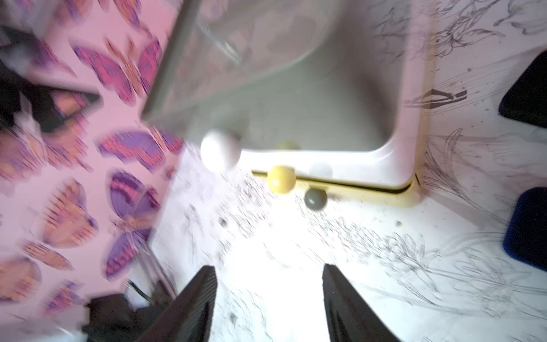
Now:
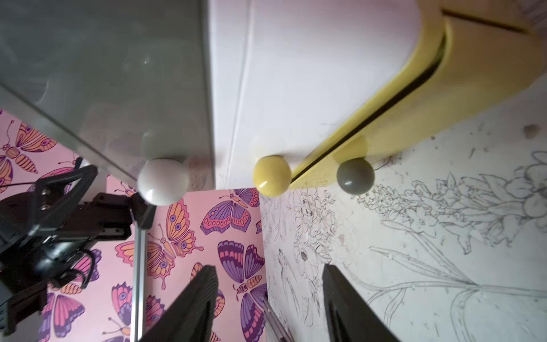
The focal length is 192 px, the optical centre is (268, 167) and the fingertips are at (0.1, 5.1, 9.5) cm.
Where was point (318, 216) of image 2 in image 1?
[256, 201]
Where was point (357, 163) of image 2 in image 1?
[322, 193]
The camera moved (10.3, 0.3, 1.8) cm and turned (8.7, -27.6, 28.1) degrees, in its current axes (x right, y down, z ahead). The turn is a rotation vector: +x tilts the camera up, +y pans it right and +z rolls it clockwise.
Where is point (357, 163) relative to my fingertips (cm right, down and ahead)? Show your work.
Same point in image 1: (322, 193)
Lens distortion: small
Corrected for the turn = (322, 193) rotated by (-8.7, 27.6, -28.1) degrees = (466, 169)
Parallax in x = 466 - 357 = 109 px
Pixels from centre = 466 - 268 = 198 px
Depth = (focal length * move right - pixels from centre * move ahead) / parallax = (192 * 10.3 - 198 * 1.8) / 109 = (1977.6 - 356.4) / 109 = 1621.2 / 109 = 14.9 cm
Right of the camera = (x - centre x) * depth / focal length = (357 - 268) * 14.9 / 192 = 6.9 cm
Down from the camera = (y - centre y) * depth / focal length = (163 - 167) * 14.9 / 192 = -0.3 cm
Offset = (right, down, depth) - fingertips = (6.9, -0.3, 14.9) - (0.1, 5.1, 9.5) = (6.8, -5.4, 5.4) cm
Between the fingers? no
